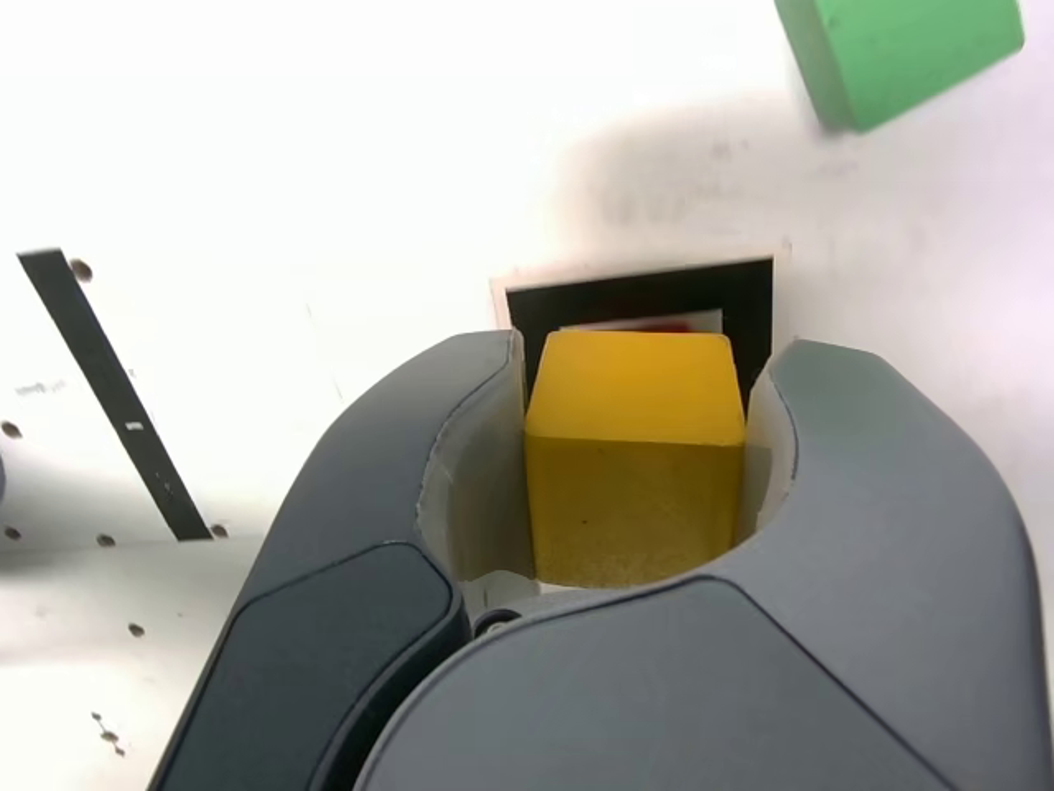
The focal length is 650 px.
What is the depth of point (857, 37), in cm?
16.1
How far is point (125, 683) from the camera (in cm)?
38.6
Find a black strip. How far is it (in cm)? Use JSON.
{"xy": [50, 272], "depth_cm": 25.6}
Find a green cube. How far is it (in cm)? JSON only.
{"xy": [876, 58], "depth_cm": 16.2}
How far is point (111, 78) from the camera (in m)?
0.22
